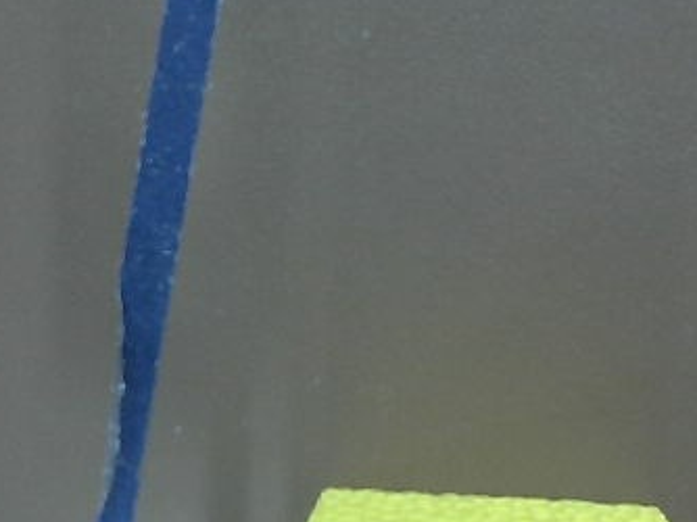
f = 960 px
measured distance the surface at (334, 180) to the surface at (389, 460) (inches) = 2
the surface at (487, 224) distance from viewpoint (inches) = 7
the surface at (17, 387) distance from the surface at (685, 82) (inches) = 5
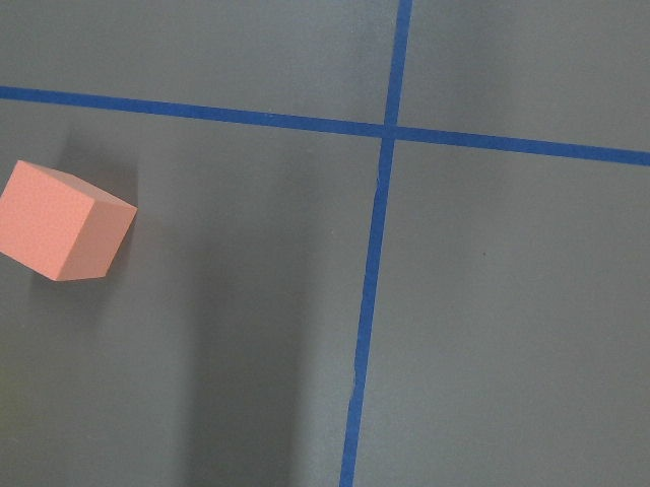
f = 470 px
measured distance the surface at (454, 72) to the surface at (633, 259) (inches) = 8
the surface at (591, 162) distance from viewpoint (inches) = 14
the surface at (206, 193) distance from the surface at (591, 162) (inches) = 11
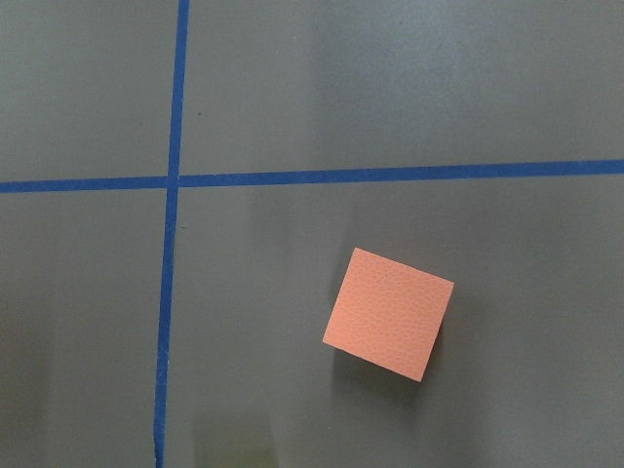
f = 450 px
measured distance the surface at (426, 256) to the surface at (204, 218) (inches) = 6
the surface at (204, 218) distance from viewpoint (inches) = 13
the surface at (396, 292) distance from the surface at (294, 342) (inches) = 4
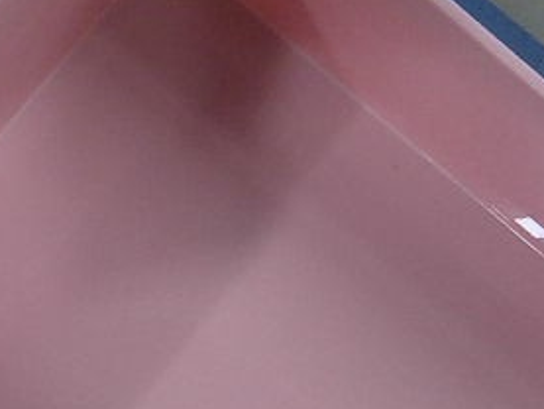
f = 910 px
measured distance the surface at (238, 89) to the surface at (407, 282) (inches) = 4
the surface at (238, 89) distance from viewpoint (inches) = 13
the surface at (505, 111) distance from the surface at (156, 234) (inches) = 5
